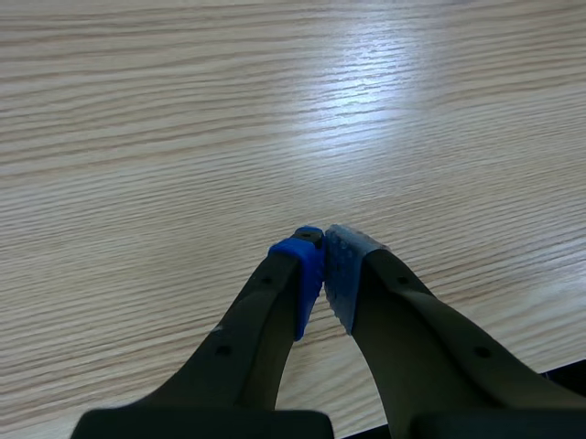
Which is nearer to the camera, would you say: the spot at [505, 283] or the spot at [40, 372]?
The spot at [40, 372]
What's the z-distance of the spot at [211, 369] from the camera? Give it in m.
0.062 metres
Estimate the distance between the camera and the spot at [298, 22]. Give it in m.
0.160 metres
